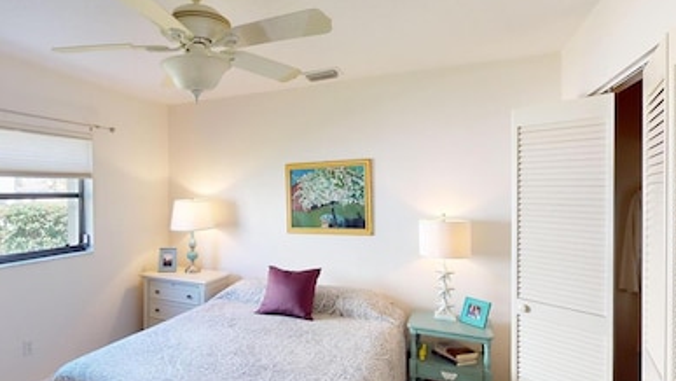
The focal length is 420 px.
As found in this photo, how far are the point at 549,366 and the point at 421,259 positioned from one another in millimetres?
1129

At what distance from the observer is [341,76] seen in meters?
3.49

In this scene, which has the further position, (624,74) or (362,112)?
(362,112)

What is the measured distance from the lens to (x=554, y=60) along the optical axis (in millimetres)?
3282

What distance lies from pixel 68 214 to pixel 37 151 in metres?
0.60

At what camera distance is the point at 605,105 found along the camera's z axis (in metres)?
2.43

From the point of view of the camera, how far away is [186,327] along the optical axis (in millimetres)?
2532

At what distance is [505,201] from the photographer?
129 inches

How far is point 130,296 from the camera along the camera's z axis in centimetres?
356

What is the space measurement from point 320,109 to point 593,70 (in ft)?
5.93

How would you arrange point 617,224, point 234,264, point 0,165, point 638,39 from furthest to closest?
point 234,264 → point 617,224 → point 0,165 → point 638,39

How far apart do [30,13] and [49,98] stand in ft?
3.39

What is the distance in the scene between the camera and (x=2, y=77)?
2.51 meters

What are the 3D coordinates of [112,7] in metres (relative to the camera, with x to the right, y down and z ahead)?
(-1.13, -0.91, 2.02)

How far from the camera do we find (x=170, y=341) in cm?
226

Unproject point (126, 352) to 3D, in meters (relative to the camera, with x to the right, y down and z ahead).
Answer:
(-1.15, 0.88, 2.04)

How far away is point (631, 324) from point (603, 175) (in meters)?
1.27

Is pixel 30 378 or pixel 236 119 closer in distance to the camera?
pixel 30 378

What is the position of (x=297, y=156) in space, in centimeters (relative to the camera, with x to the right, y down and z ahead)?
(-39, -29, 373)

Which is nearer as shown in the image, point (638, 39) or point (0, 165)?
point (638, 39)

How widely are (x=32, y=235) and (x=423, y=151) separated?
307 centimetres

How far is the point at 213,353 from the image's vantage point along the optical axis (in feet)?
7.03

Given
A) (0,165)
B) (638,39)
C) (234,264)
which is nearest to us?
(638,39)
